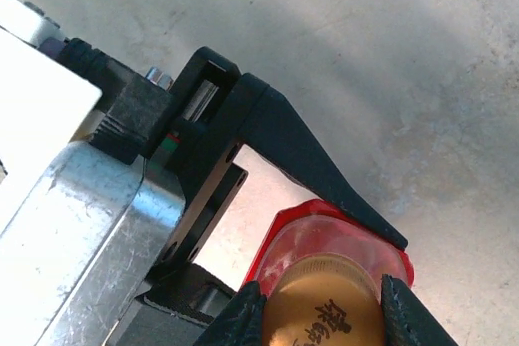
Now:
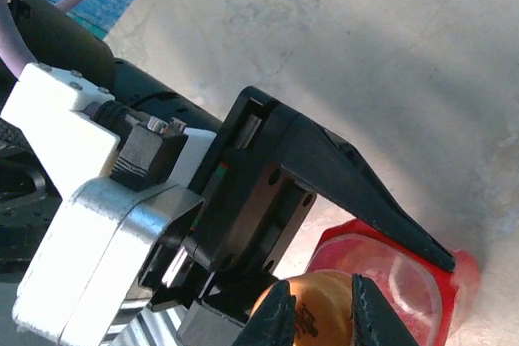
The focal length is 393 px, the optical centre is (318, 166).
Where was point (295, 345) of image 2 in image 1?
moved
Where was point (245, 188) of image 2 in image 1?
[199, 169]
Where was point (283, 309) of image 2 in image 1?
on the gripper
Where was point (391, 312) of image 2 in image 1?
on the gripper
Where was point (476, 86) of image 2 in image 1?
[376, 76]
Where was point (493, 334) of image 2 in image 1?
hidden
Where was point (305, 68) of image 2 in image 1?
[200, 33]
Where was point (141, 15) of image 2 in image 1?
out of view
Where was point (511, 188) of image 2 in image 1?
[402, 174]
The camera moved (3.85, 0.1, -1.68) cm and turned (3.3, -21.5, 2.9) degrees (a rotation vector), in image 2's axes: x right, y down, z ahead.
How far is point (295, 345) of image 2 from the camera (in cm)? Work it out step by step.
Same point in image 1: it moved, so can't triangulate
Estimated depth ≈ 9.3 cm
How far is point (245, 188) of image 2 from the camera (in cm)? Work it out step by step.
Same point in image 1: (199, 169)
Lens distortion: small
Without the rotation = (199, 169) rotated by (-3.3, 21.5, -2.9) degrees = (351, 193)
Shift in x = 351 − 245 = 106 px
Pixels from centre = 351 − 318 = 33 px
Depth = (focal length × move right − pixels from centre × move ahead) ÷ shift = (393 × 3.85 − 33 × (-1.68)) ÷ 106 = (1513.05 − (-55.44)) ÷ 106 = 1568.49 ÷ 106 = 14.8 cm
